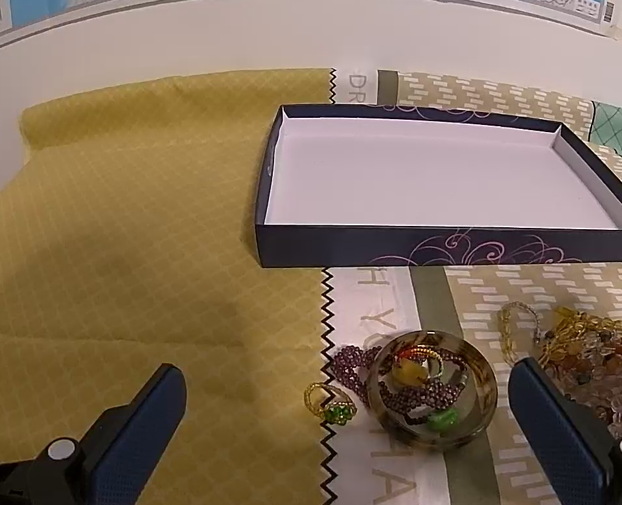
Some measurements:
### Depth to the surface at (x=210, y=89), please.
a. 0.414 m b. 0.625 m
a

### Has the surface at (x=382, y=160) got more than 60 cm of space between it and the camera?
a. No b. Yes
a

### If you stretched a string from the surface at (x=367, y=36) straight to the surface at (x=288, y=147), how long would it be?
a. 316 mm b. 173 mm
b

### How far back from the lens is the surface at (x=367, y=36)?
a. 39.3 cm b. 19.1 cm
a

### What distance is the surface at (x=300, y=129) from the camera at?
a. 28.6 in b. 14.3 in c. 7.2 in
b

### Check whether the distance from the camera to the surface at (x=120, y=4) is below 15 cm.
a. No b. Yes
a

